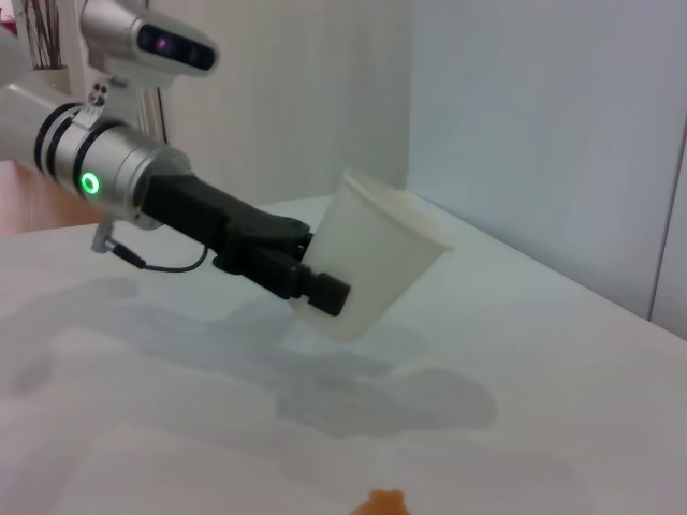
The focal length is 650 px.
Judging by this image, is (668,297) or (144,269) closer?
(668,297)

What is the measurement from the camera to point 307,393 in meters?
0.429

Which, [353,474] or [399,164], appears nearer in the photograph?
[353,474]

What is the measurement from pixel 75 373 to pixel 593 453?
13.29 inches

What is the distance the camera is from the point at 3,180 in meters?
2.579

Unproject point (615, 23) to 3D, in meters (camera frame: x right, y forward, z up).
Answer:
(0.211, 0.523, 0.189)

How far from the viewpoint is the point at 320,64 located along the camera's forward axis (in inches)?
51.41

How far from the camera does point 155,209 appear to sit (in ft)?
1.250

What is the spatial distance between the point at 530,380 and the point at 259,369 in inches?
7.43

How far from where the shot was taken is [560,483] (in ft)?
1.180

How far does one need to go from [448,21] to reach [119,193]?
1.515 feet

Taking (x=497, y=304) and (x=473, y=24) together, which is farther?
(x=473, y=24)

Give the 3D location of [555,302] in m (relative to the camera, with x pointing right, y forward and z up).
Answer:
(0.176, 0.562, -0.037)

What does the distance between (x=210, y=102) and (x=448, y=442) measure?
186.8cm

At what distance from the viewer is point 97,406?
1.362 ft

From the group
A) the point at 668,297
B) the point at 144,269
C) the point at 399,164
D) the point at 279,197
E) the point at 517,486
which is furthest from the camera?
the point at 279,197

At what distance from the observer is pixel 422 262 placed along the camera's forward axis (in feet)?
1.156

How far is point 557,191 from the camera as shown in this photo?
1.994ft

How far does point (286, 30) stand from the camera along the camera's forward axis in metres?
1.434

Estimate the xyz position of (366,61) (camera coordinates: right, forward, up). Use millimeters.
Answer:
(28, 1136, 345)

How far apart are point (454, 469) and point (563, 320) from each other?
0.213 meters

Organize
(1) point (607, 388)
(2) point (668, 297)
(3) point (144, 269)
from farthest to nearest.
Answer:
(3) point (144, 269)
(2) point (668, 297)
(1) point (607, 388)

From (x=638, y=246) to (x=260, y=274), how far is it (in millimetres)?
338
